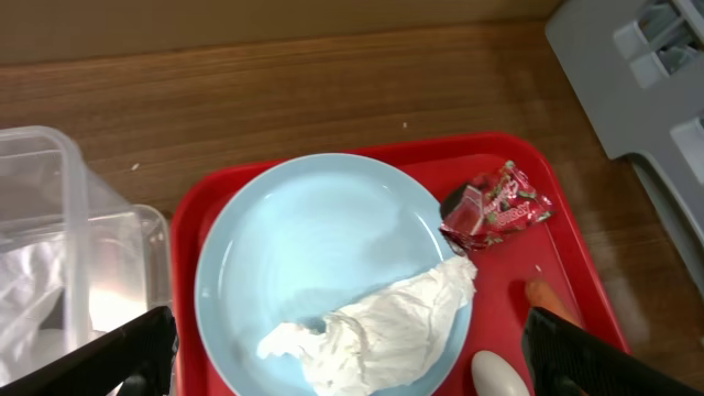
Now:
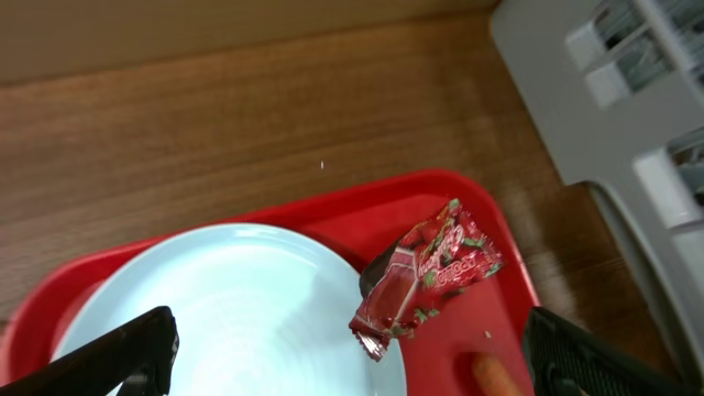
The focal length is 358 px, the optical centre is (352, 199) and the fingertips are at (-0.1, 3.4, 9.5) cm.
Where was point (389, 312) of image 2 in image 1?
[465, 231]
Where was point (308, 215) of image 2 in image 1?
[396, 157]
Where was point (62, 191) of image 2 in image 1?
[208, 126]
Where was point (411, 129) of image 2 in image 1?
[477, 104]
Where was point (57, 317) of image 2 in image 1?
[204, 214]
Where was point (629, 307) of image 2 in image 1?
[666, 265]
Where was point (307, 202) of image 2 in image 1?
[394, 146]
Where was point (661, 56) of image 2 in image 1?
[695, 43]
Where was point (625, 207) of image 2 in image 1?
[663, 170]
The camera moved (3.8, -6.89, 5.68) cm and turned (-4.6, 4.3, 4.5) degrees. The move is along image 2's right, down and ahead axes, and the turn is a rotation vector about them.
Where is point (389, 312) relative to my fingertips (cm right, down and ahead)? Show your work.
Match in image 1: (465, 231)
Lens distortion: small
Without the rotation = (465, 231) rotated by (4.6, -4.3, -4.5) degrees = (437, 194)
Shift in y = 194 - 312 = -118 px
Pixels from centre = 194 - 199 = -5 px
Depth = (focal length · move down - pixels from centre · move ahead) / shift = (358 · (-6.89) - (-5) · 5.68) / (-118) = (-2466.62 - (-28.4)) / (-118) = -2438.22 / (-118) = 20.7 cm
Right of the camera = (x - centre x) · depth / focal length = (389 - 352) · 20.7 / 358 = 2.1 cm
Down from the camera = (y - centre y) · depth / focal length = (312 - 199) · 20.7 / 358 = 6.5 cm
From the fingertips = (right, down, depth) - fingertips = (2.1, 6.5, 20.7) - (-0.1, 3.4, 9.5) = (2.2, 3.1, 11.2) cm
Between the fingers? no
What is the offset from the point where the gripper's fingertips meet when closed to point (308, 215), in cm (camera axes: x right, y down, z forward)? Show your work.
Match in image 1: (396, 157)
Lens distortion: small
Without the rotation = (396, 157) rotated by (4.6, -4.3, -4.5) degrees = (365, 126)
Shift in y = 126 - 215 = -89 px
Pixels from centre = 126 - 199 = -73 px
Depth = (focal length · move down - pixels from centre · move ahead) / shift = (358 · (-6.89) - (-73) · 5.68) / (-89) = (-2466.62 - (-414.64)) / (-89) = -2051.98 / (-89) = 23.1 cm
Right of the camera = (x - centre x) · depth / focal length = (308 - 352) · 23.1 / 358 = -2.8 cm
Down from the camera = (y - centre y) · depth / focal length = (215 - 199) · 23.1 / 358 = 1.0 cm
From the fingertips = (right, down, depth) - fingertips = (-2.8, 1.0, 23.1) - (-0.1, 3.4, 9.5) = (-2.7, -2.4, 13.6) cm
Between the fingers? no
